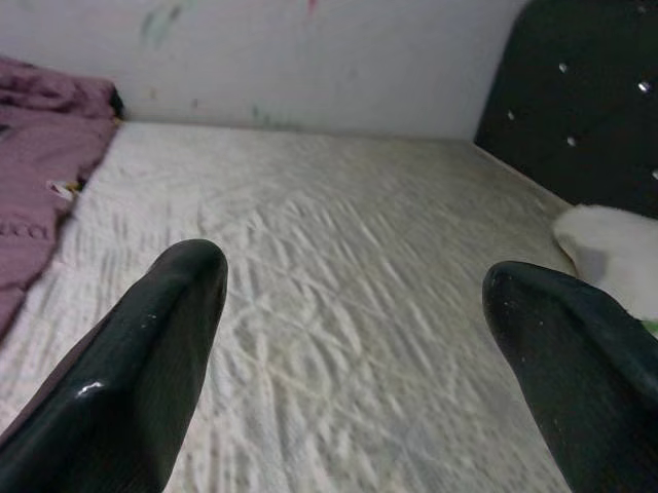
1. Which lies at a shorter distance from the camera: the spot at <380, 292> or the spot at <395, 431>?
Comparing how far the spot at <380, 292> and the spot at <395, 431> are from the camera, the nearer is the spot at <395, 431>.
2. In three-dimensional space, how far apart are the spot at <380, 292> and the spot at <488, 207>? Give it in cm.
The segment joining the spot at <380, 292> and the spot at <488, 207> has a length of 55.7 cm.
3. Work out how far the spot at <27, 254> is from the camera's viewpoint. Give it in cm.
Seen from the camera, the spot at <27, 254> lies at a depth of 62.7 cm.
